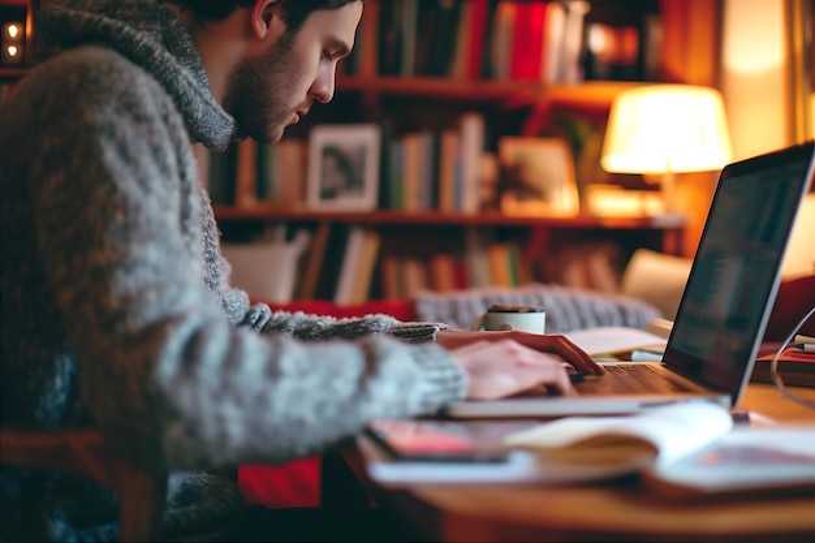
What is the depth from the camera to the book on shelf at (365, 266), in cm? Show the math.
Edge pixels: (374, 230), (356, 303)
True span across the view ≈ 26.0 cm
Apparent span = √((374 - 356)² + (303 - 230)²) = 75 px
Focal length ≈ 860 px
Depth = focal length × true span / apparent span = 860 × 26.0 / 75 = 298.1 cm
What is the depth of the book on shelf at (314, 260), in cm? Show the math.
Edge pixels: (325, 220), (304, 299)
True span across the view ≈ 27.6 cm
Apparent span = √((325 - 304)² + (299 - 220)²) = 82 px
Depth = focal length × true span / apparent span = 860 × 27.6 / 82 = 289.5 cm
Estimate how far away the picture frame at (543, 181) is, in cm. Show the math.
Edge pixels: (500, 176), (575, 176)
True span across the view ≈ 27.1 cm
Apparent span = 575 - 500 = 75 px
Depth = focal length × true span / apparent span = 860 × 27.1 / 75 = 310.7 cm
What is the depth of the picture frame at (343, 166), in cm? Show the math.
Edge pixels: (343, 124), (343, 210)
True span across the view ≈ 29.5 cm
Apparent span = 210 - 124 = 86 px
Depth = focal length × true span / apparent span = 860 × 29.5 / 86 = 295.0 cm
